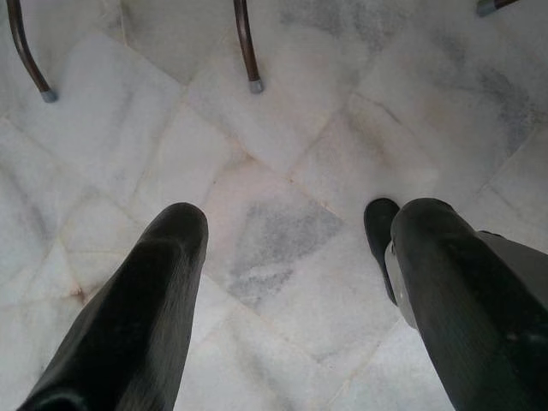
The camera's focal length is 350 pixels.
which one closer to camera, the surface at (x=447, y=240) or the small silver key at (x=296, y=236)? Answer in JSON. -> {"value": null}
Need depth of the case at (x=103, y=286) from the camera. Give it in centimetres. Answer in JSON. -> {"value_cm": null}
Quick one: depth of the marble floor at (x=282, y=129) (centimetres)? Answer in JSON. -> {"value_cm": 62.9}
